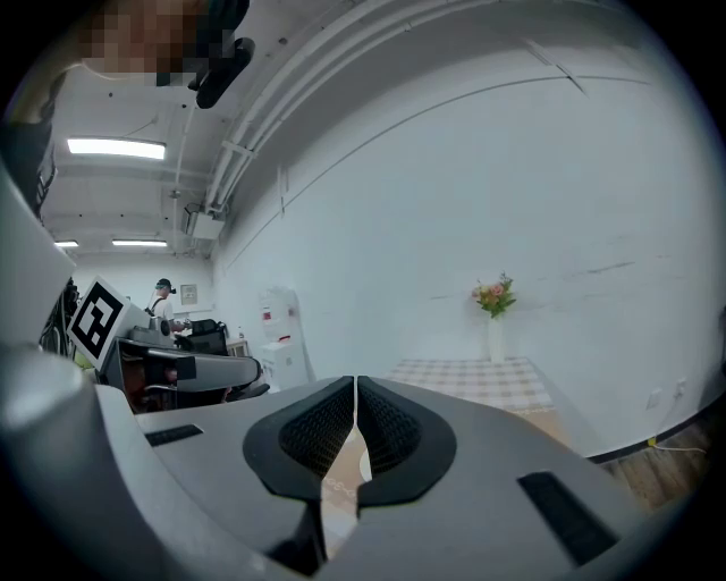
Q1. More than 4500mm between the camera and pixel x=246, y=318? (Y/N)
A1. N

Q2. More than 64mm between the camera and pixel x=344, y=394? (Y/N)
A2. Y

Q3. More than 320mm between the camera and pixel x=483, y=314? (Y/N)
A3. Y

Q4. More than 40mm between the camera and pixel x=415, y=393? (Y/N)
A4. Y

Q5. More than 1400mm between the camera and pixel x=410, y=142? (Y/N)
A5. N

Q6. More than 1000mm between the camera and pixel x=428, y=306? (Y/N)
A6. N

